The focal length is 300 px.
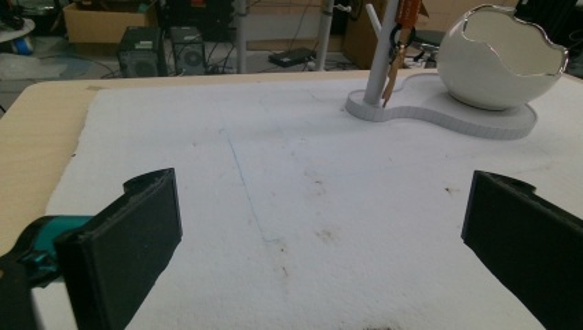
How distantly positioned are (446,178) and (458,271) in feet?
0.34

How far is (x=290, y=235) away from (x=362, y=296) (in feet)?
0.19

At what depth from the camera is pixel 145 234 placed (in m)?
0.07

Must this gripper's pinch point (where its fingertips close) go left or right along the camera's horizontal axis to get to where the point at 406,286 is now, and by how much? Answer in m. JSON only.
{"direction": "right", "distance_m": 0.061}

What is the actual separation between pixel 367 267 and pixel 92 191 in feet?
0.67

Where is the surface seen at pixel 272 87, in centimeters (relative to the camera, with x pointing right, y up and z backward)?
(-2.5, 10.3, -39.7)

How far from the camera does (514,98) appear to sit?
0.34 m

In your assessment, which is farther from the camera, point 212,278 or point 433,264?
point 433,264

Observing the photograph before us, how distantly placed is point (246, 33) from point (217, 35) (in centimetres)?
92.3

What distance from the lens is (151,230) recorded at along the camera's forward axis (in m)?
0.07

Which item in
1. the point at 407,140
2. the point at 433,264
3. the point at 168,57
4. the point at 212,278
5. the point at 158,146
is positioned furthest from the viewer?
the point at 168,57

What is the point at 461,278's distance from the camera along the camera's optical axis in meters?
0.19

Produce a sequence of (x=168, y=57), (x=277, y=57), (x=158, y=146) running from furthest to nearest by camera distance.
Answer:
(x=277, y=57) → (x=168, y=57) → (x=158, y=146)

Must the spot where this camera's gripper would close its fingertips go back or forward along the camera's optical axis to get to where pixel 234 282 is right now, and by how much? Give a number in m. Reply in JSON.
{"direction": "forward", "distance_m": 0.060}

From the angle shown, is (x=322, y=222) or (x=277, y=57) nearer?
(x=322, y=222)

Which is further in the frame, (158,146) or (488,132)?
(488,132)

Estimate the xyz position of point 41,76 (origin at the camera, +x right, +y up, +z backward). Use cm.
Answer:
(-151.6, 53.8, -179.5)

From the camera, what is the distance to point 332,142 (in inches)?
11.94

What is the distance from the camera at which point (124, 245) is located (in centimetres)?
6.1

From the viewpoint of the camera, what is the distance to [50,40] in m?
2.27

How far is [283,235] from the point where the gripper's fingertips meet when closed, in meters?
0.10

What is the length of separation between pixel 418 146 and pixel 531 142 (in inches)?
5.88

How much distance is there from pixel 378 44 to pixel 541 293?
11.87 inches

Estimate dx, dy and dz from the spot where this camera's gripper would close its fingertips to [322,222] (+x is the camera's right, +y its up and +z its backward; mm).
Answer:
(13, -34, -104)

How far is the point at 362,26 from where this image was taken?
232.8 centimetres

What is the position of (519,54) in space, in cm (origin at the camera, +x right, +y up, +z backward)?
(29.6, 14.4, -38.5)

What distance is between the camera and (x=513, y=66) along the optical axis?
392mm
